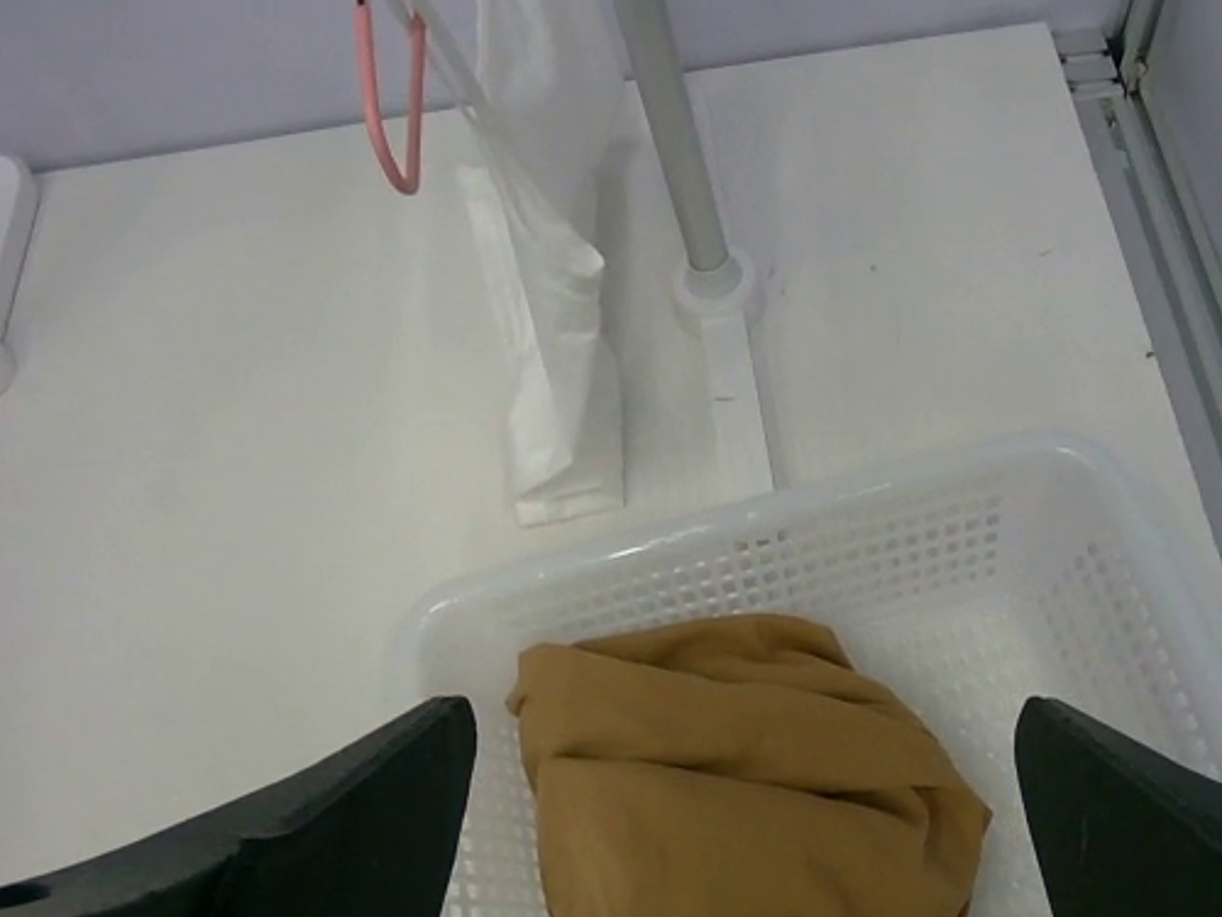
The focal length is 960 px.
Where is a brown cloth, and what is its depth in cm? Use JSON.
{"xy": [761, 832], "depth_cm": 41.3}
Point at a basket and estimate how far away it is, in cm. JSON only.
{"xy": [995, 575], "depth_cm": 50.7}
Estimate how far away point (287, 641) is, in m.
0.552
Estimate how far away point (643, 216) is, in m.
0.654
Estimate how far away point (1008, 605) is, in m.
0.516
